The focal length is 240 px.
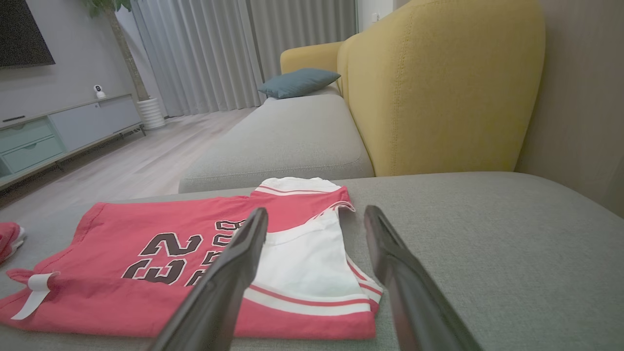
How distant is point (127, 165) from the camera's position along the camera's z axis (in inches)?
76.17

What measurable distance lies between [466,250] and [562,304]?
0.287 ft

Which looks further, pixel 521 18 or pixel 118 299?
pixel 521 18

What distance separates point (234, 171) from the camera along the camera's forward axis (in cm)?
65.3

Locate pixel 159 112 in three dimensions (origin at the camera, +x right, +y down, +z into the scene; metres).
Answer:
(-2.008, -1.077, 3.108)

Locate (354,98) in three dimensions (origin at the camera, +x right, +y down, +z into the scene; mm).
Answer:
(190, -432, 1068)

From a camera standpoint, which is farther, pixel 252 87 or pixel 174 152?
pixel 252 87

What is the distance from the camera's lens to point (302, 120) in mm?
954

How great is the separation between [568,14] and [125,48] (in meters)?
3.871

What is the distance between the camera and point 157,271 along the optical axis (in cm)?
28.0

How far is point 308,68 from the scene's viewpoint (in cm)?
178.8

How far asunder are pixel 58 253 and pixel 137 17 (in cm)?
428.8

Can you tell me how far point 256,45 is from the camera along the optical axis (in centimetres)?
331.0

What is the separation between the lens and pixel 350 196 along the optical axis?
389 mm

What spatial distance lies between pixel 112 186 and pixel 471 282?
2.021 m

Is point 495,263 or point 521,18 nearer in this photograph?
point 495,263

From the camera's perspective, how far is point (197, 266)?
0.277 meters

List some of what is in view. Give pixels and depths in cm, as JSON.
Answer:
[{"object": "yellow backrest", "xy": [438, 87], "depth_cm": 45.9}]
